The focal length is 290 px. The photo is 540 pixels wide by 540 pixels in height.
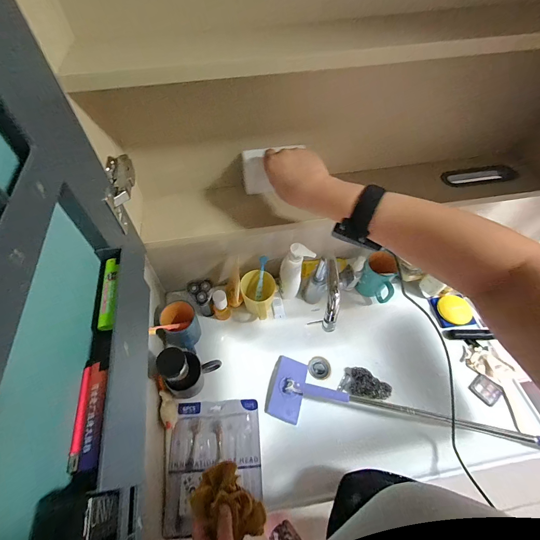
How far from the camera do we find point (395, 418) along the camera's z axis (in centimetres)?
71.7

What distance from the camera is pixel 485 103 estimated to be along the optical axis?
0.566 m

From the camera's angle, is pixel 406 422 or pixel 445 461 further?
pixel 406 422

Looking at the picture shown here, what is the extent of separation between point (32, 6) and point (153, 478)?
71.0cm

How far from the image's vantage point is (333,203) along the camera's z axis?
0.363m

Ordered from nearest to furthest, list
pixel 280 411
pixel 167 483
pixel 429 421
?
pixel 167 483 < pixel 429 421 < pixel 280 411

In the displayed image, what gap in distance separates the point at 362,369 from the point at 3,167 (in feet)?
2.857

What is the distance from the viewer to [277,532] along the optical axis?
109.8cm

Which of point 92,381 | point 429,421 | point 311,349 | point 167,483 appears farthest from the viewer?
point 311,349

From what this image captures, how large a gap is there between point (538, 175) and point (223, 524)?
2.492 ft

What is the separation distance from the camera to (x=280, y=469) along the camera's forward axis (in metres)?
0.679

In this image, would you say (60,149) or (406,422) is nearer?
(60,149)

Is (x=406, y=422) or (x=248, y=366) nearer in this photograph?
(x=406, y=422)

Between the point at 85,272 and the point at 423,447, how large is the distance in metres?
0.723

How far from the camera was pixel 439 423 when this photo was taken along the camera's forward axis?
0.674 m

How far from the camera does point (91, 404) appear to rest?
227mm

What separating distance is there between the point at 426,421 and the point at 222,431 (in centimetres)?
44.7

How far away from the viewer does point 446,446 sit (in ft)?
2.075

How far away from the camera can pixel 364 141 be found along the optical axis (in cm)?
74.1

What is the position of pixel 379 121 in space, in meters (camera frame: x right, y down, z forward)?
(0.258, -0.356, 0.694)

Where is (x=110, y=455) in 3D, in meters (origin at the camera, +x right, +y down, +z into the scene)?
(-0.119, 0.136, 0.217)

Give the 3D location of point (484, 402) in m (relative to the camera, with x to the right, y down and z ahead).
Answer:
(0.471, 0.291, 0.701)

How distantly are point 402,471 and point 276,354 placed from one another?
1.202 feet
